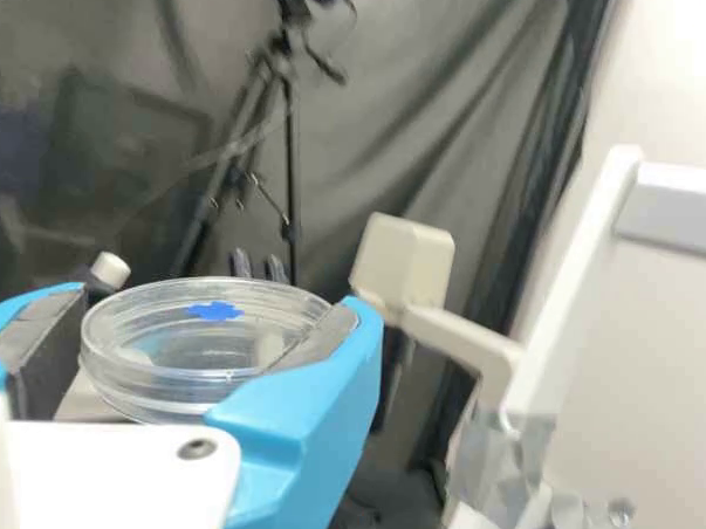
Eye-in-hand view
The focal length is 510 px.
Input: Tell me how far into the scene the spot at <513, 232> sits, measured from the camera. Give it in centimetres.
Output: 105.0cm
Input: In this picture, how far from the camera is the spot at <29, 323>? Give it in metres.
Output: 0.100m
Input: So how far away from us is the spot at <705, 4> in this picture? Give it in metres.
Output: 0.885m
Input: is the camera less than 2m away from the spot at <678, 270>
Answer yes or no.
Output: yes
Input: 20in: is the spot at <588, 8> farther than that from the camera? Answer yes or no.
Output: yes
